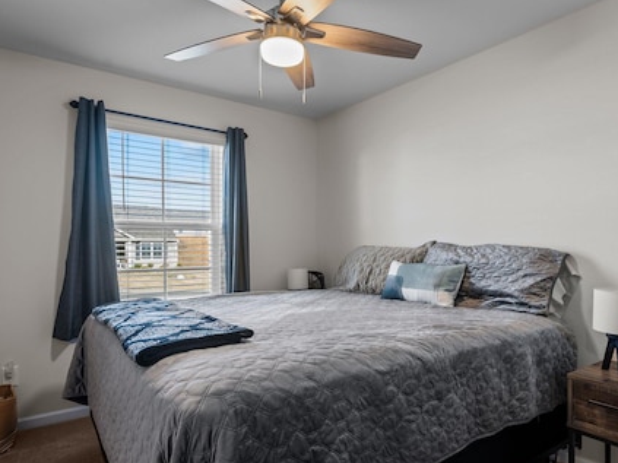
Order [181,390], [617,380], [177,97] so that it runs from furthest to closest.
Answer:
[177,97] → [617,380] → [181,390]

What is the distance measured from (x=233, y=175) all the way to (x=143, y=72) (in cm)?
102

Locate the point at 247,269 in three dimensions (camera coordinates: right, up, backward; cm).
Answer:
(-53, -34, -375)

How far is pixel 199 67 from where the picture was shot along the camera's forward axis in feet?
10.5

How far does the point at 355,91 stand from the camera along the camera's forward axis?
3597mm

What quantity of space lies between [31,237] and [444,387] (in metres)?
2.89

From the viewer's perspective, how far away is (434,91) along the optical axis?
3.15 m

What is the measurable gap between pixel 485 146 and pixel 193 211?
244 cm

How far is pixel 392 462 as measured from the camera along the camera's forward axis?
1345 mm

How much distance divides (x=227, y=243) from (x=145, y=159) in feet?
3.08

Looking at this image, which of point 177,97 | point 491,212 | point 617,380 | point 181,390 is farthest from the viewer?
point 177,97

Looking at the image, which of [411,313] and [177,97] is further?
[177,97]

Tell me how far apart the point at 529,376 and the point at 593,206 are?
1.02m

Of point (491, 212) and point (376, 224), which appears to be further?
point (376, 224)

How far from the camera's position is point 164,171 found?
12.0 ft

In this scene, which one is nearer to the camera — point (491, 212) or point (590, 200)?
point (590, 200)

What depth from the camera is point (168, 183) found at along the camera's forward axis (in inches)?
145

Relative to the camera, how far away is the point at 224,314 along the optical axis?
2367 millimetres

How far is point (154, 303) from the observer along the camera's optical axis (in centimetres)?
255

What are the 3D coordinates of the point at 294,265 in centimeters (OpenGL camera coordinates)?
(-14, -34, -424)

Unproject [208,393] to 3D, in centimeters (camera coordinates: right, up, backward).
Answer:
(-26, -42, -110)

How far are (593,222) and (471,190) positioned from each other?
0.82 m

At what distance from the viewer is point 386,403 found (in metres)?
1.35
